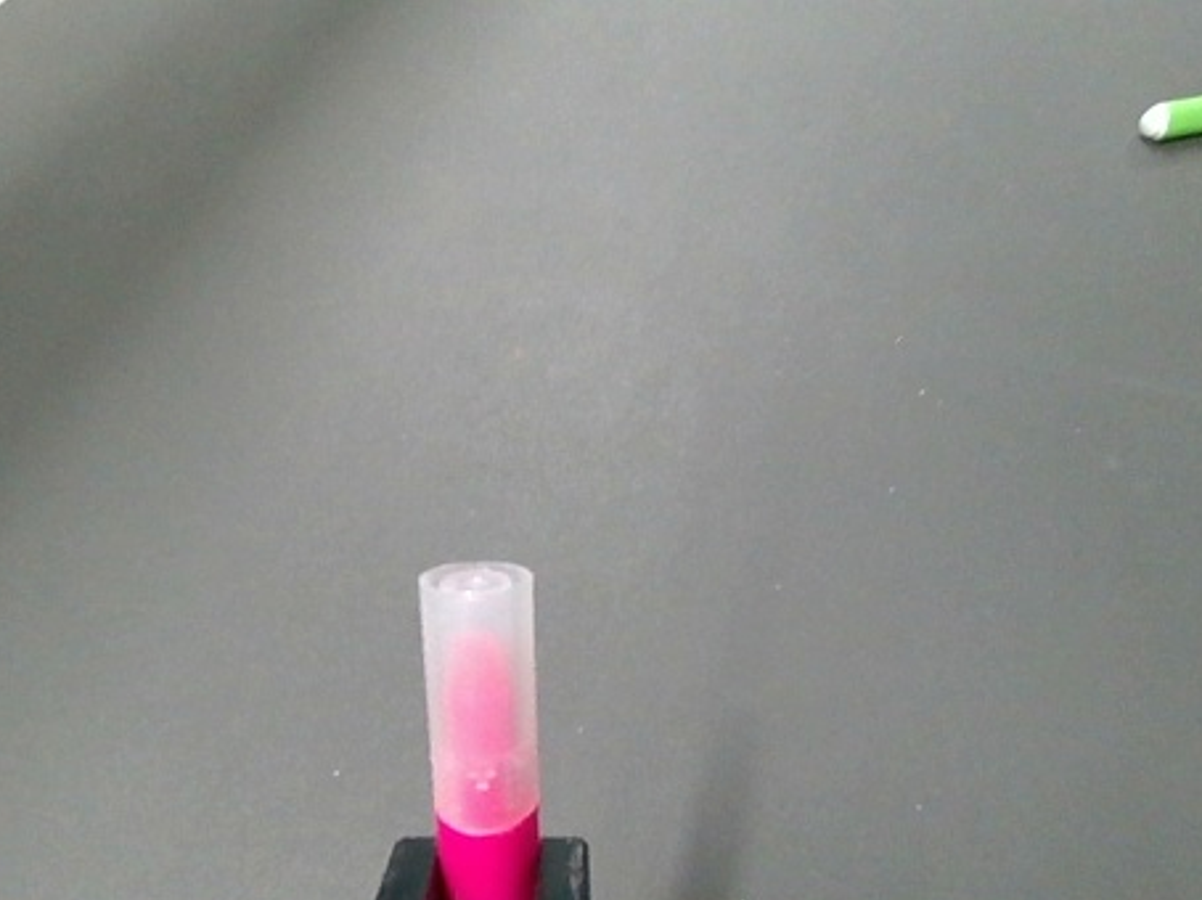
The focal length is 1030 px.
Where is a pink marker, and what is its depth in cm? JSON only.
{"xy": [477, 607], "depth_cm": 13.4}
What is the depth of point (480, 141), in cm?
48.5
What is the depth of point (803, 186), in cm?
46.2
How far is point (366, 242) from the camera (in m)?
0.445
